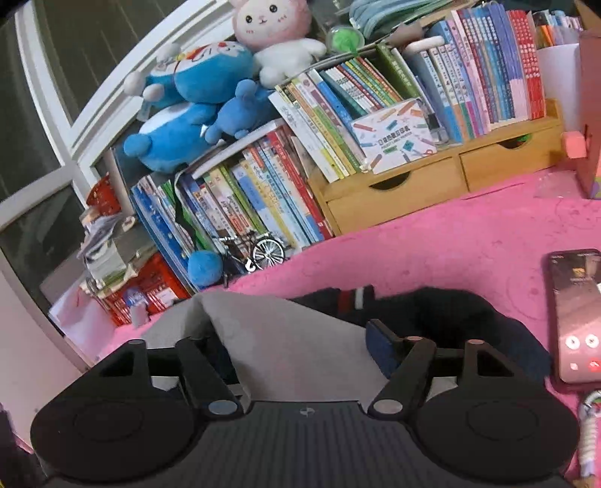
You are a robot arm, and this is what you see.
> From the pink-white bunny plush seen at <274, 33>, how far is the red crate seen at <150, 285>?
about 61.0 cm
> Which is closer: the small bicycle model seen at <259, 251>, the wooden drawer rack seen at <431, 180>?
the wooden drawer rack
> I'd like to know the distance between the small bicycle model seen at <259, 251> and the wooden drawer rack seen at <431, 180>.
about 34.1 cm
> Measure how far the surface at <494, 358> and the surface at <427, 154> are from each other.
about 40.0 cm
